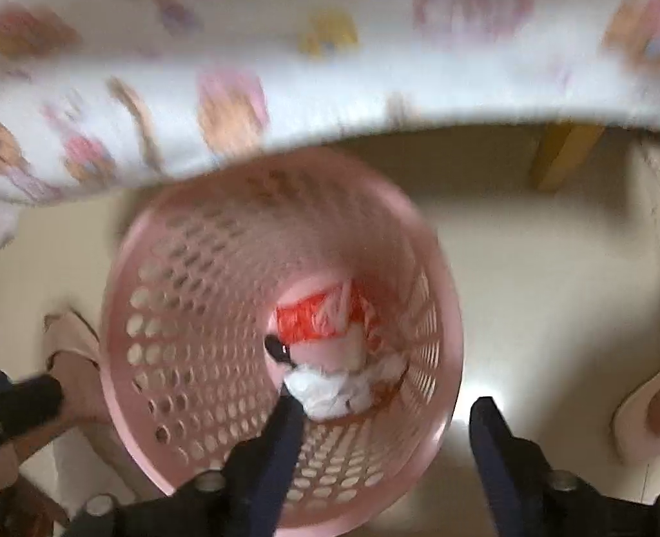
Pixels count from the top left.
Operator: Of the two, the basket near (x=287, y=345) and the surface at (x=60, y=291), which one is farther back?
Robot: the surface at (x=60, y=291)
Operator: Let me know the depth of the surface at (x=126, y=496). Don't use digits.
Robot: forty-four centimetres
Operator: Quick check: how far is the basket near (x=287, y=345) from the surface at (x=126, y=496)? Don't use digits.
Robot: thirty-five centimetres
